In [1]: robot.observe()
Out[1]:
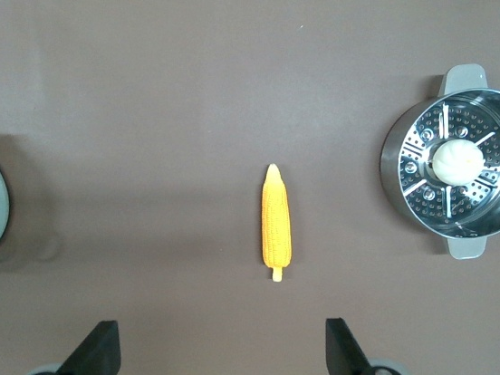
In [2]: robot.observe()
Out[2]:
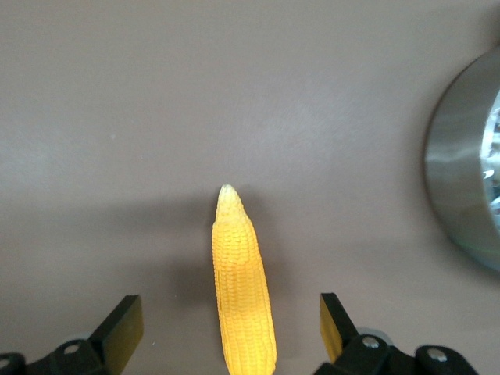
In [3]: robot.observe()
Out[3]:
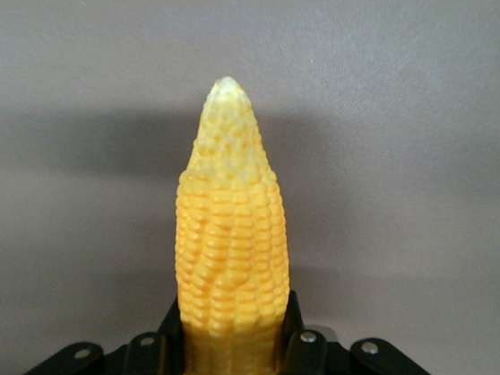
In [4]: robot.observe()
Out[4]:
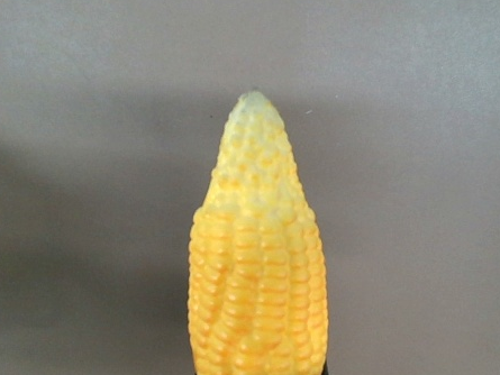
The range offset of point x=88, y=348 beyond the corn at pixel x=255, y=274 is 13.4 in.
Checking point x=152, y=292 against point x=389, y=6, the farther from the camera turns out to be point x=152, y=292.
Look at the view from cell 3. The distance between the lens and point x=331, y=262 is 6.9 in.
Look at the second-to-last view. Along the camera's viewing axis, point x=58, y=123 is 6.6 in out.
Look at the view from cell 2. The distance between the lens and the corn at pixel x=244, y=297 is 10.1 in.
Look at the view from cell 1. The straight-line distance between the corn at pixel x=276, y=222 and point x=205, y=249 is 5.8 in.
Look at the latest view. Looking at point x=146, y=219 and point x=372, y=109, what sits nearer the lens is point x=372, y=109.
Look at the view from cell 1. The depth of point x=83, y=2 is 23.7 in.
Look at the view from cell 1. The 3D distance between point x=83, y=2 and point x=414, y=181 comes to 26.0 in.
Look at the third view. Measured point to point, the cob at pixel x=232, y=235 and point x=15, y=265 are 5.5 in apart.
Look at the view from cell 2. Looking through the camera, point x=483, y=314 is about 11.9 in away.
